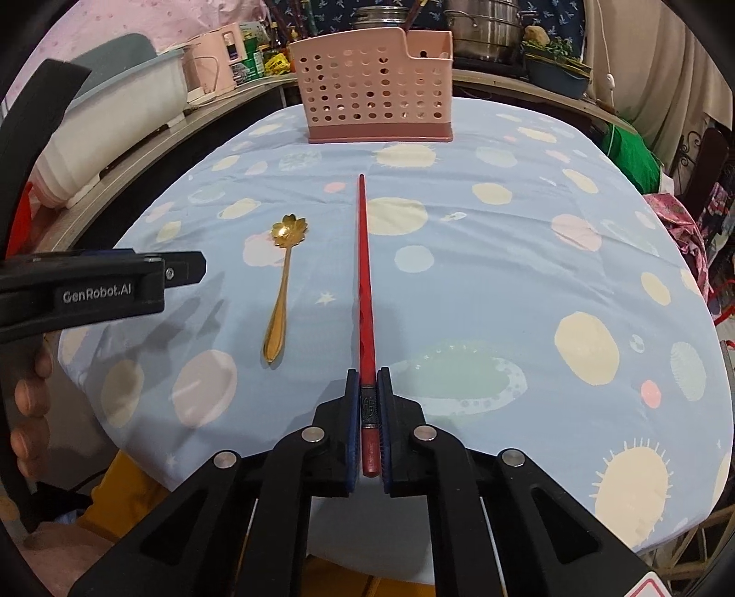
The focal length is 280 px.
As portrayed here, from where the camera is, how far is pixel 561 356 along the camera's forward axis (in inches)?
4.91

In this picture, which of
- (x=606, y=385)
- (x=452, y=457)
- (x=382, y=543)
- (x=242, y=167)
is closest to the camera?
(x=452, y=457)

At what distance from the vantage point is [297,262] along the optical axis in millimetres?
184

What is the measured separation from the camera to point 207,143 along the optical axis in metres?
0.572

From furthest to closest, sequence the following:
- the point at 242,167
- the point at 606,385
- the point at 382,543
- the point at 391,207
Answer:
1. the point at 242,167
2. the point at 391,207
3. the point at 606,385
4. the point at 382,543

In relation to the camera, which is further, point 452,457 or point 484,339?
point 484,339

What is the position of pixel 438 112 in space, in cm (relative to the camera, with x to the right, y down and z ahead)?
(7.9, -22.4, 26.2)

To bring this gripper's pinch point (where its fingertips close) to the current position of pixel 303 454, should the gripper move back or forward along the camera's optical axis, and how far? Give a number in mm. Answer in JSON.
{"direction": "back", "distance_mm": 63}

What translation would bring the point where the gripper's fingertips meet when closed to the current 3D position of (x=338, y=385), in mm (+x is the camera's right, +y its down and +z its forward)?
(-16, 0, 2)

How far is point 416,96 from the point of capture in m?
0.249

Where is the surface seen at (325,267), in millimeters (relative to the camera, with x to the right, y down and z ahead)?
(-28, -26, 179)

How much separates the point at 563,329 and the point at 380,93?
29.6cm

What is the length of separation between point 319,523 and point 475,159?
32.0 centimetres

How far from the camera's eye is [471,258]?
171 mm

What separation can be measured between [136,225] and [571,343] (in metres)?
0.468

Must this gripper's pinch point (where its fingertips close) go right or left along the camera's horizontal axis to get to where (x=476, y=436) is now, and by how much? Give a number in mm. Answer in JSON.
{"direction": "right", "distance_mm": 46}

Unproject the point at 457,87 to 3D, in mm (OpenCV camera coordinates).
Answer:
(258, -645, 617)

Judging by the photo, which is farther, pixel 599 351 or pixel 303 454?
pixel 599 351

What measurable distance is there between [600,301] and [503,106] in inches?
20.00

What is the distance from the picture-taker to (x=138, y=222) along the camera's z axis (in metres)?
0.279

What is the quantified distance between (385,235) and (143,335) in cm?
19.5

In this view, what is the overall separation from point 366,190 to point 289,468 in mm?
221

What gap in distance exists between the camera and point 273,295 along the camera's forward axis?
0.169 m

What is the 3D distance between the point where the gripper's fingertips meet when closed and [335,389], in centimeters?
1.7

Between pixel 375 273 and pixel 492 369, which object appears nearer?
pixel 492 369

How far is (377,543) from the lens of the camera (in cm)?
8.6

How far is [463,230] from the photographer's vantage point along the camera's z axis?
0.187m
